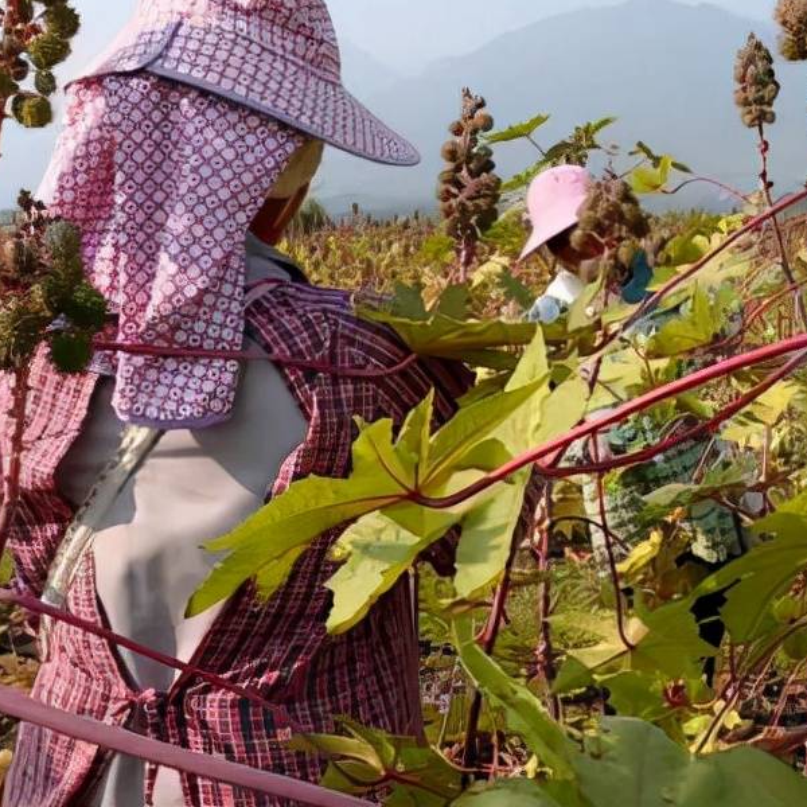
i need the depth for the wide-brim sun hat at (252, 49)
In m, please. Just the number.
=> 1.64
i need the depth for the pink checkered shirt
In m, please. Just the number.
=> 1.63
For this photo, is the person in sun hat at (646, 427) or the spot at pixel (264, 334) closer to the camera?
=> spot at pixel (264, 334)
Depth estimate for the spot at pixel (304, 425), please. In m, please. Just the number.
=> 1.67
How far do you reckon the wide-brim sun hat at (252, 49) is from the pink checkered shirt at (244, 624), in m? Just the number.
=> 0.55
